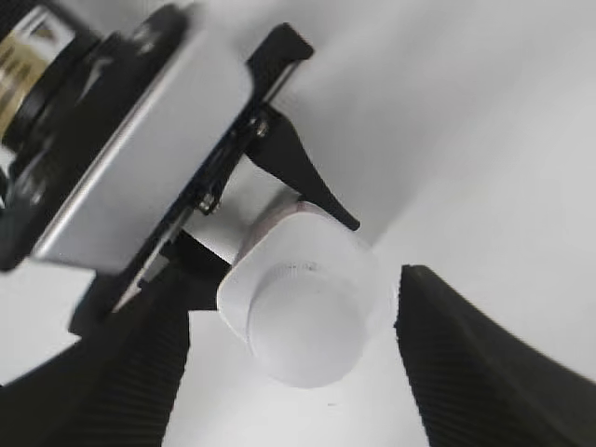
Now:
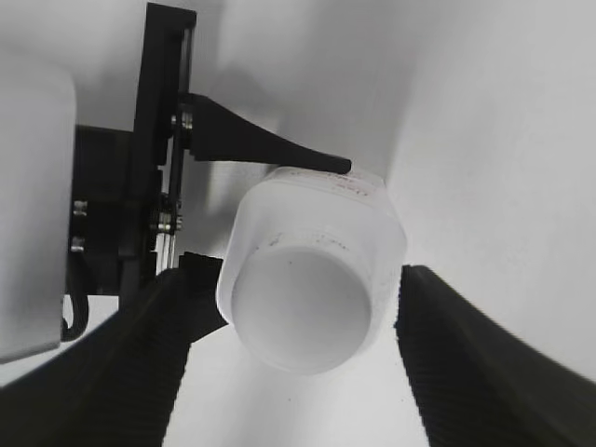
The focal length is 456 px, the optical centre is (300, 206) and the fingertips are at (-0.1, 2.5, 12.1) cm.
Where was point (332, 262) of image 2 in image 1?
[342, 298]
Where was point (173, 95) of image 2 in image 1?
[258, 99]
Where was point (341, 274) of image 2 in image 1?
[348, 308]
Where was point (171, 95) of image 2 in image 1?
[257, 99]
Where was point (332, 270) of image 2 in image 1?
[340, 306]
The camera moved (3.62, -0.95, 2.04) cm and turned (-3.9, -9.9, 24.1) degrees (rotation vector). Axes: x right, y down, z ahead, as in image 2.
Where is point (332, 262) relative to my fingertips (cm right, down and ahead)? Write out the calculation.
In image 1: (342, 298)
Lens distortion: small
Without the rotation = (342, 298) rotated by (3.9, 9.9, -24.1) degrees = (449, 227)
Parallax in x = 449 - 332 = 117 px
Pixels from centre = 449 - 300 = 149 px
Depth = (focal length · move right - pixels from centre · move ahead) / parallax = (456 · 3.62 - 149 · 2.04) / 117 = (1650.72 - 303.96) / 117 = 1346.76 / 117 = 11.5 cm
Right of the camera = (x - centre x) · depth / focal length = (332 - 300) · 11.5 / 456 = 0.8 cm
Down from the camera = (y - centre y) · depth / focal length = (262 - 206) · 11.5 / 456 = 1.4 cm
Offset = (right, down, depth) - fingertips = (0.8, 1.4, 11.5) - (-0.1, 2.5, 12.1) = (0.9, -1.1, -0.6) cm
Between the fingers? maybe
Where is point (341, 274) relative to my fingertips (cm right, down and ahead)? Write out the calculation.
In image 1: (348, 308)
Lens distortion: small
Without the rotation = (348, 308) rotated by (3.9, 9.9, -24.1) degrees = (459, 234)
Parallax in x = 459 - 341 = 118 px
Pixels from centre = 459 - 300 = 159 px
Depth = (focal length · move right - pixels from centre · move ahead) / parallax = (456 · 3.62 - 159 · 2.04) / 118 = (1650.72 - 324.36) / 118 = 1326.36 / 118 = 11.2 cm
Right of the camera = (x - centre x) · depth / focal length = (341 - 300) · 11.2 / 456 = 1.0 cm
Down from the camera = (y - centre y) · depth / focal length = (274 - 206) · 11.2 / 456 = 1.7 cm
Offset = (right, down, depth) - fingertips = (1.0, 1.7, 11.2) - (-0.1, 2.5, 12.1) = (1.1, -0.8, -0.9) cm
Between the fingers? maybe
